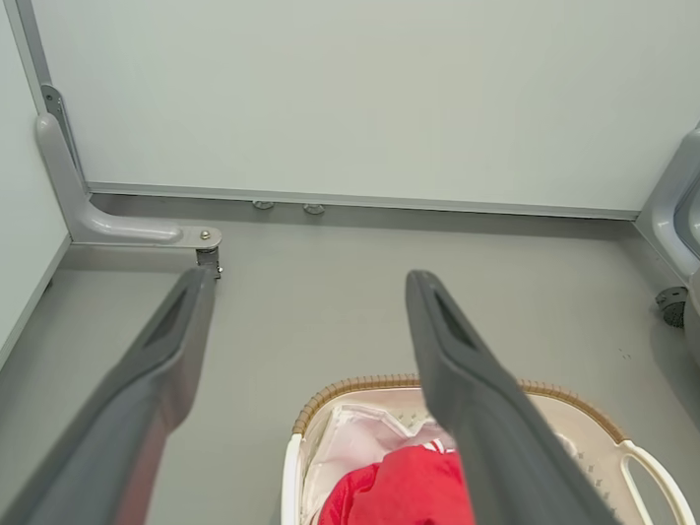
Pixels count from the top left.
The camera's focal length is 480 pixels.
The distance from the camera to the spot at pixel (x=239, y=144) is 707 mm.
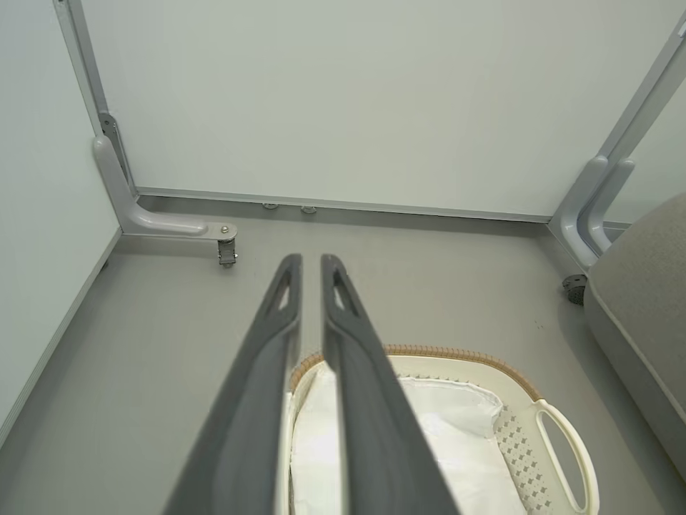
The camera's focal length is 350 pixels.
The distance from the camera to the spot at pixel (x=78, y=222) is 460 mm.
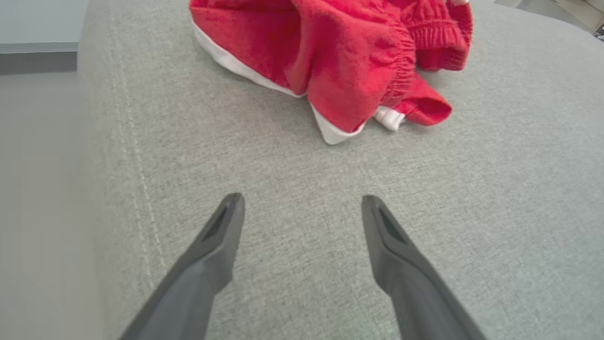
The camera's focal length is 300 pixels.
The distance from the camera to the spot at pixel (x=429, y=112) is 199 mm.
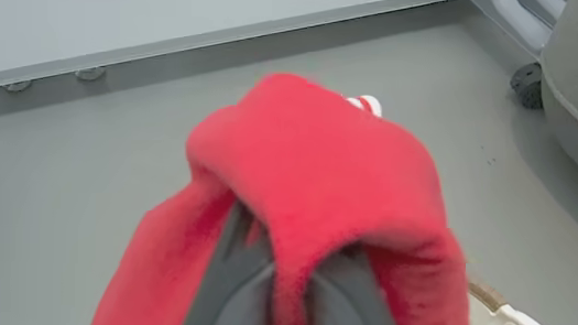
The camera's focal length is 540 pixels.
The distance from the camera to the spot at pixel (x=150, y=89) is 712 mm.
